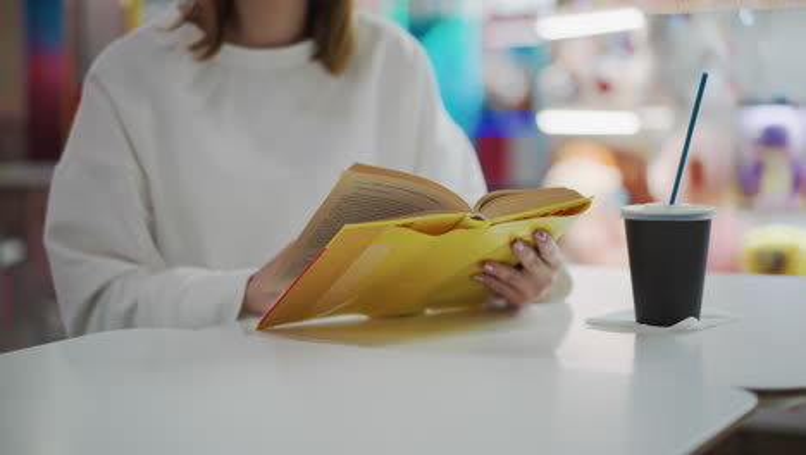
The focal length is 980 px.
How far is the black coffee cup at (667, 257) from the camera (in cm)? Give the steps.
Edge pixels: (666, 203), (666, 327)
Physical span ≈ 12.0 cm
Span in pixels = 327 - 203 = 124 px
Distance = focal length * physical span / span in pixels = 980 * 12.0 / 124 = 94.8 cm
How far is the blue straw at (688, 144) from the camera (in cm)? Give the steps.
Edge pixels: (705, 71), (671, 204)
Physical span ≈ 13.3 cm
Span in pixels = sqrt((705 - 671)^2 + (204 - 71)^2) = 137 px
Distance = focal length * physical span / span in pixels = 980 * 13.3 / 137 = 95.1 cm
